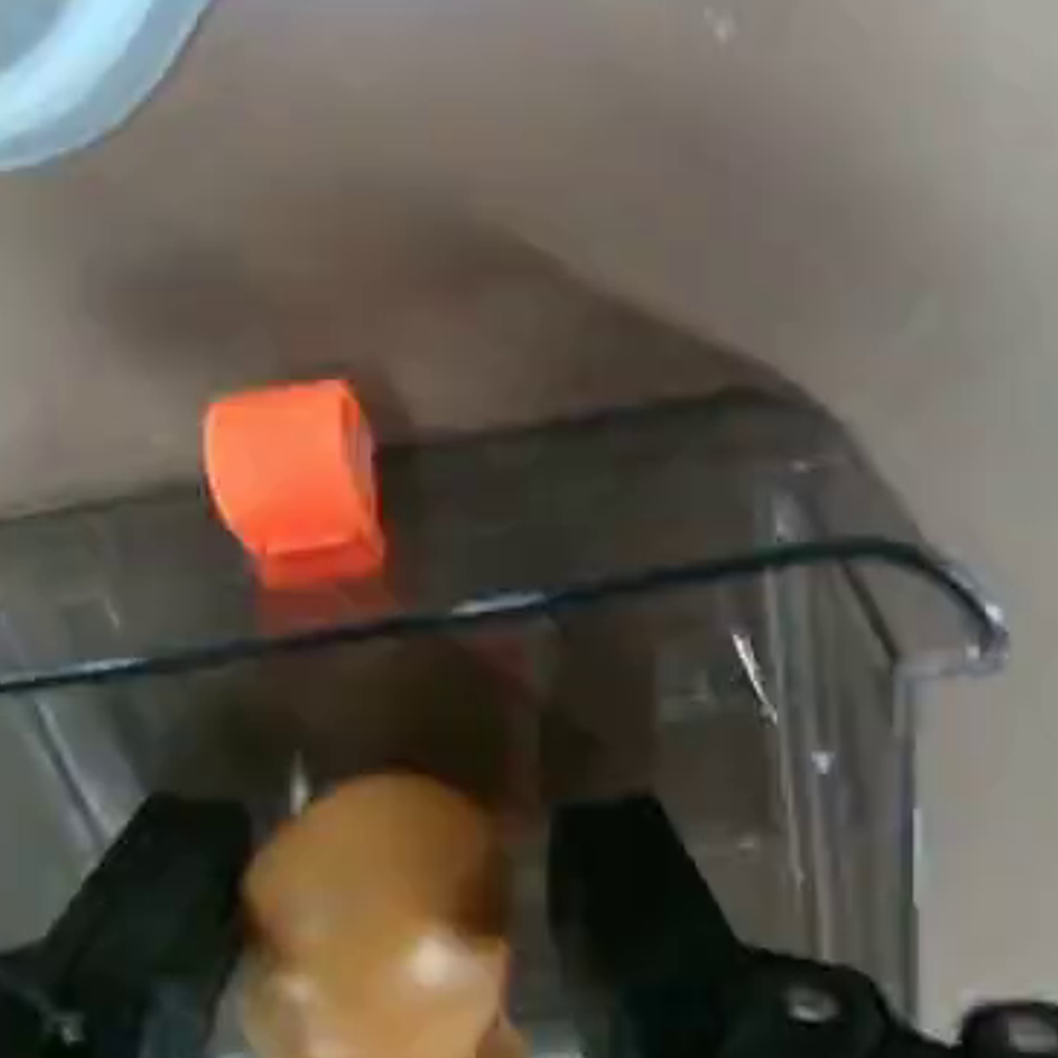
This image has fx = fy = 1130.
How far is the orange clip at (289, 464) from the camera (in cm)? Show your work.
Real size ≈ 2.2 cm
Edges: (280, 384), (305, 588)
Size in pixels = √((305 - 280)² + (588 - 384)²) = 206 px
Depth = focal length · real size / size in pixels = 1130 · 2.2 / 206 = 12.1 cm
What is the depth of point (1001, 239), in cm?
12.6
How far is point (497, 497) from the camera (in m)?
0.130
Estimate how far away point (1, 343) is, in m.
0.137
